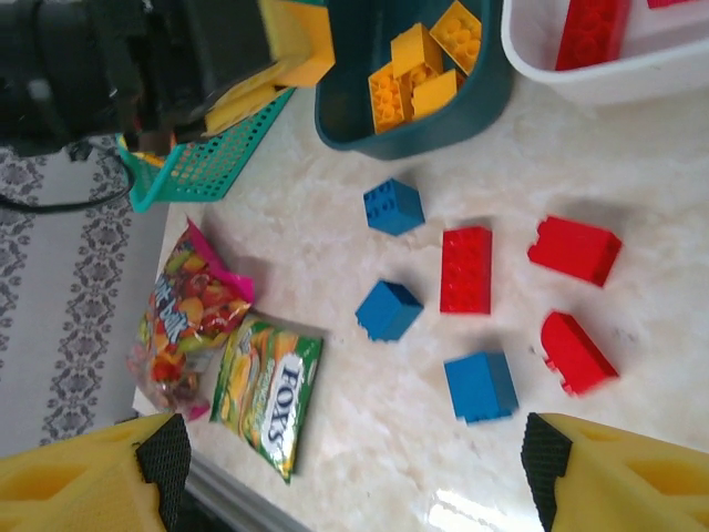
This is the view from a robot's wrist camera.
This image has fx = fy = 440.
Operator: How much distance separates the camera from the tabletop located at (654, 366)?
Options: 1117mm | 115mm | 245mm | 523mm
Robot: 245mm
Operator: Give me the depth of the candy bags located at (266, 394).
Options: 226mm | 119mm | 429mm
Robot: 429mm
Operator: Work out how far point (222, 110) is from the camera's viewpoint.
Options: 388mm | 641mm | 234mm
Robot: 234mm
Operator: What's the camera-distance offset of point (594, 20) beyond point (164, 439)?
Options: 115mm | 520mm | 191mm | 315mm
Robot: 191mm
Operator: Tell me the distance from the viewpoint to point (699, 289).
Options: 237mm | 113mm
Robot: 237mm
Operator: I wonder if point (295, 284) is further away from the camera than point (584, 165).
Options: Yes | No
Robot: Yes
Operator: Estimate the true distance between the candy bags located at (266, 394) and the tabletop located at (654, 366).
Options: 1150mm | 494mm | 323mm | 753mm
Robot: 323mm
